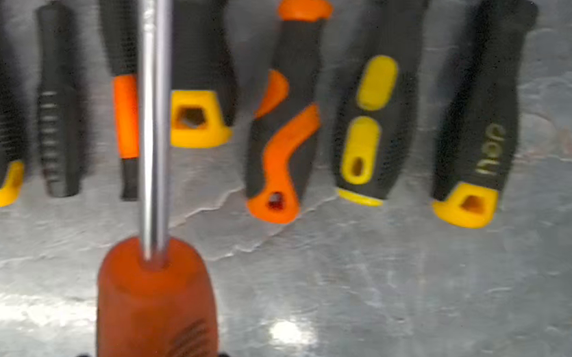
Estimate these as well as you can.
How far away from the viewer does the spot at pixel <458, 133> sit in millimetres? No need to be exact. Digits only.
189

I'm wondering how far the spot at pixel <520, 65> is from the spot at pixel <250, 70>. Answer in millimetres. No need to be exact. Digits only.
92

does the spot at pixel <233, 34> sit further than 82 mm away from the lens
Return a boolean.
true

